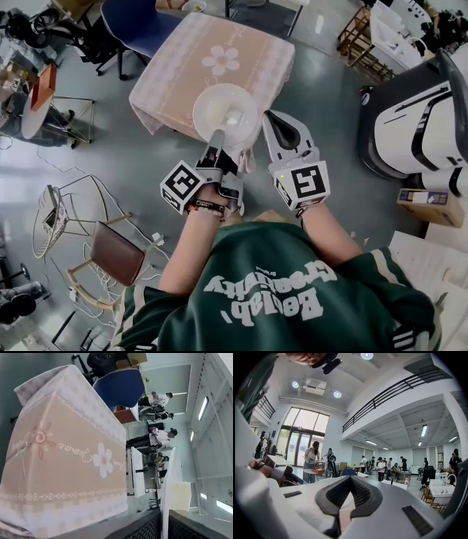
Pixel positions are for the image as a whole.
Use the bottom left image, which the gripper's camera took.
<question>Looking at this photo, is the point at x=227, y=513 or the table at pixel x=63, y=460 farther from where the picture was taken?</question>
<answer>the point at x=227, y=513</answer>
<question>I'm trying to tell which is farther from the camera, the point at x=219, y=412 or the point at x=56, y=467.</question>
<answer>the point at x=219, y=412</answer>
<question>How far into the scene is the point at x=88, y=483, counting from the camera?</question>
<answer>about 46.7 cm</answer>
